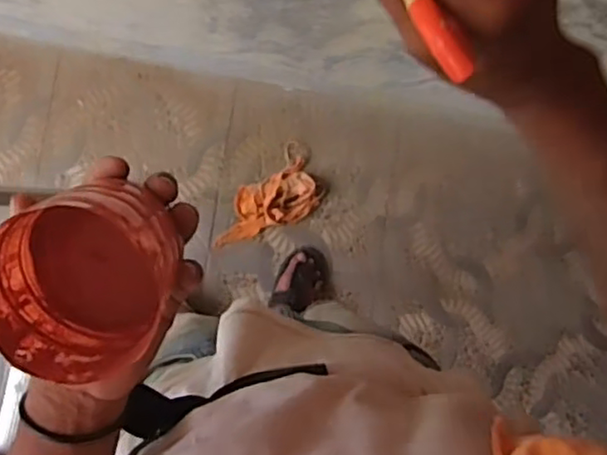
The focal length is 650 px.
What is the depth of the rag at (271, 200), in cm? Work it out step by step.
Edge pixels: (215, 244), (309, 157)
Actual span ≈ 29.4 cm
Span in pixels = sqrt((309 - 215)^2 + (244 - 157)^2) = 128 px
Depth = focal length * actual span / span in pixels = 650 * 29.4 / 128 = 149.3 cm
